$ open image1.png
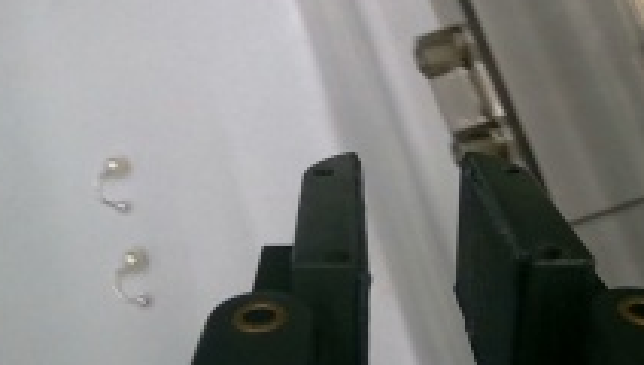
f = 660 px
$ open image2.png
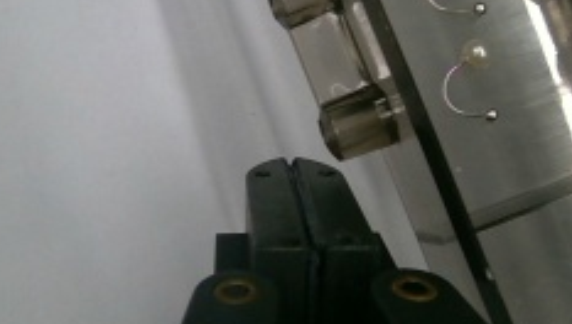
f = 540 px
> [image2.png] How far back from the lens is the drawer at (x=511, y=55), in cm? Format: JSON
{"value_cm": 14.4}
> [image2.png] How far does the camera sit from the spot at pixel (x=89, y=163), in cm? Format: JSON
{"value_cm": 13.3}
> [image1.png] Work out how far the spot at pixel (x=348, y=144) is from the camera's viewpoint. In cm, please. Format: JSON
{"value_cm": 20.0}
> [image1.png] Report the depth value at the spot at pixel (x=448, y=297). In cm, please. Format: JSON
{"value_cm": 18.8}
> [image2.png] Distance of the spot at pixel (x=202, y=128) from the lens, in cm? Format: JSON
{"value_cm": 13.6}
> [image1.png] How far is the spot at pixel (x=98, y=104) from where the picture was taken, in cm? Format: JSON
{"value_cm": 20.6}
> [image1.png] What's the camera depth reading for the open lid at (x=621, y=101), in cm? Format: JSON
{"value_cm": 19.9}
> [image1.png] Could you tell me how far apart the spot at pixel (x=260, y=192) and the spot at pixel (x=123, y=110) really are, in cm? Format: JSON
{"value_cm": 5.0}
